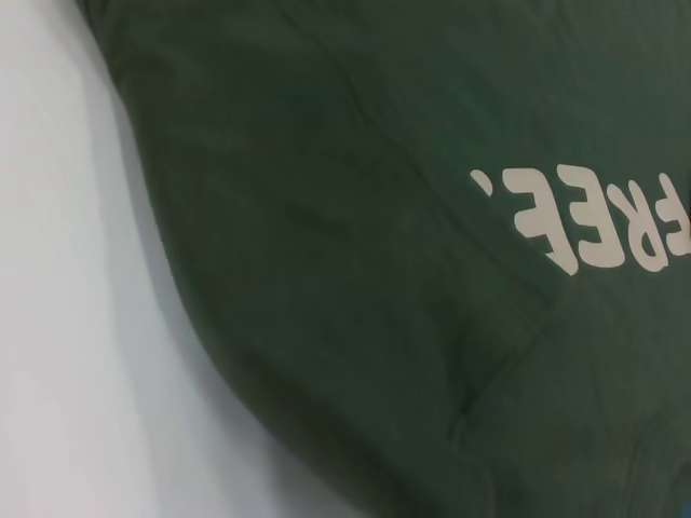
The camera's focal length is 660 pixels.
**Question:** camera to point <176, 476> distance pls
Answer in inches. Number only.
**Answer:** 6.9

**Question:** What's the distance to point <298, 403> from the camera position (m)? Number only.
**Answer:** 0.197

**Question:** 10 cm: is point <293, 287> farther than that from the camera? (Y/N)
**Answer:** Y

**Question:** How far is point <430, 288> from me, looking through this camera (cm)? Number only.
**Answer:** 24.2

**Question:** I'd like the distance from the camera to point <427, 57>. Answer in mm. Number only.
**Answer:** 288

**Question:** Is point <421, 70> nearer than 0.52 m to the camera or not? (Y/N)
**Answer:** Y

